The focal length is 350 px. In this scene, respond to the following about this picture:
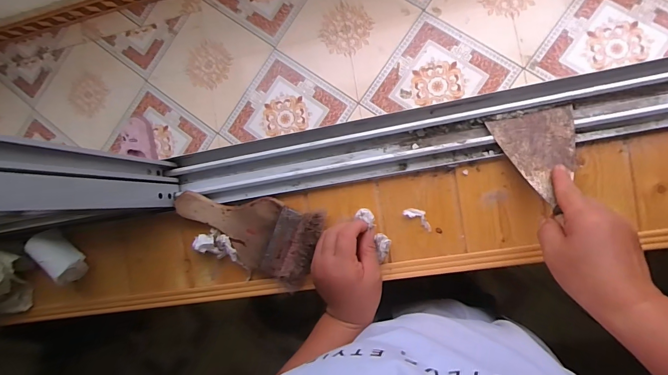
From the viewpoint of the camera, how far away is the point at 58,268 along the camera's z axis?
0.483 meters

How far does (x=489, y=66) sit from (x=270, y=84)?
0.827m

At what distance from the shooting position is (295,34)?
4.635 feet

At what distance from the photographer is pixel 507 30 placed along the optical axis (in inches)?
49.34

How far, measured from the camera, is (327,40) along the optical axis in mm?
1385

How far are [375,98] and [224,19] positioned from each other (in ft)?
2.328

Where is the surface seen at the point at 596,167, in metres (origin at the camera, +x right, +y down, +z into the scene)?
(0.290, -0.022, 0.391)

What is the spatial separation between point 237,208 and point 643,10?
1488 millimetres

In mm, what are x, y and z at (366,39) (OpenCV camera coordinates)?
(123, -564, 1348)

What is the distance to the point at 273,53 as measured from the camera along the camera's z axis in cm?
142.1

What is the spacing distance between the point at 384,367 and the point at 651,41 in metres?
1.501

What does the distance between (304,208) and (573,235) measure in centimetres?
28.5

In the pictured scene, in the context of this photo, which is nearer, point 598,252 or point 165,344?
point 598,252

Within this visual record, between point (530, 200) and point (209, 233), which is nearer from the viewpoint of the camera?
point (530, 200)

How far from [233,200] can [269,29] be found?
1.159 meters

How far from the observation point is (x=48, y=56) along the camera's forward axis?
168.3 centimetres

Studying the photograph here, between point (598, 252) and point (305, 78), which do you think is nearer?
point (598, 252)

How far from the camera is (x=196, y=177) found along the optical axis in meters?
0.497

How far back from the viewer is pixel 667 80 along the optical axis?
38.9 centimetres

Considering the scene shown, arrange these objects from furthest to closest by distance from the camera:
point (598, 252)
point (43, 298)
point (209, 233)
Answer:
point (43, 298)
point (209, 233)
point (598, 252)

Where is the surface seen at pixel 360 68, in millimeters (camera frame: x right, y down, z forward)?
(103, -457, 1361)

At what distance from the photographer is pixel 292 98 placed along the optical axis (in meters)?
1.402

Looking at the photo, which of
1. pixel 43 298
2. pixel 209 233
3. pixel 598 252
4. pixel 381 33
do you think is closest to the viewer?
pixel 598 252
